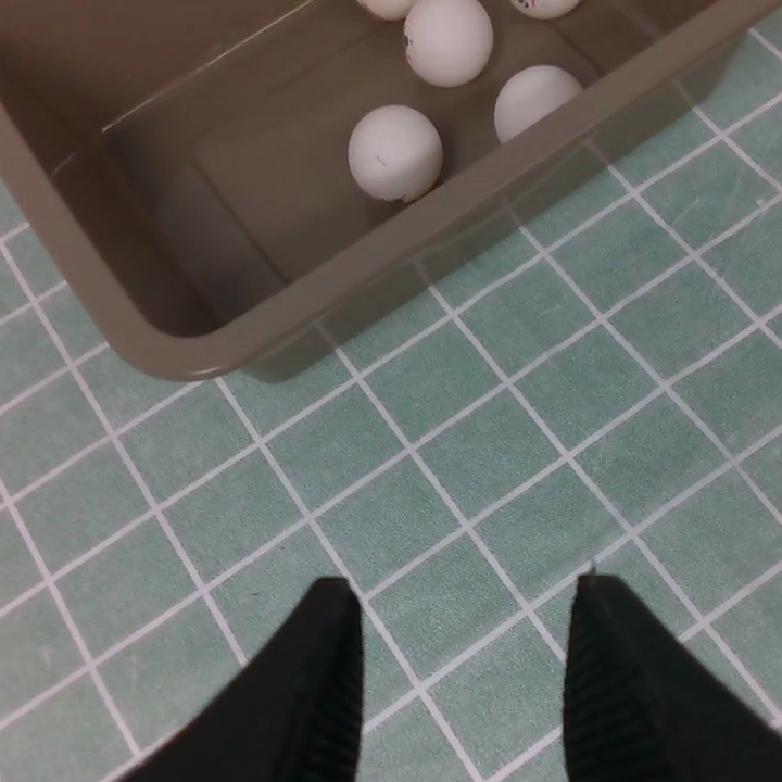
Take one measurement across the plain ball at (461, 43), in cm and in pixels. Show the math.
True span ≈ 3.9 cm
Endpoints: (405, 43), (492, 43)
Apparent span = 492 − 405 = 87 px
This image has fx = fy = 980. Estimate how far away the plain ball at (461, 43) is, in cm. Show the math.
Distance = focal length × true span ÷ apparent span = 980 × 3.9 ÷ 87 = 43.9 cm
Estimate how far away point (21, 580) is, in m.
0.386
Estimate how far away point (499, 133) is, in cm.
42.0
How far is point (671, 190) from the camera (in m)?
0.424
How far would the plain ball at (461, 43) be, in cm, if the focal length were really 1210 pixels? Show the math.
Distance = focal length × true span ÷ apparent span = 1210 × 3.9 ÷ 87 = 54.2 cm
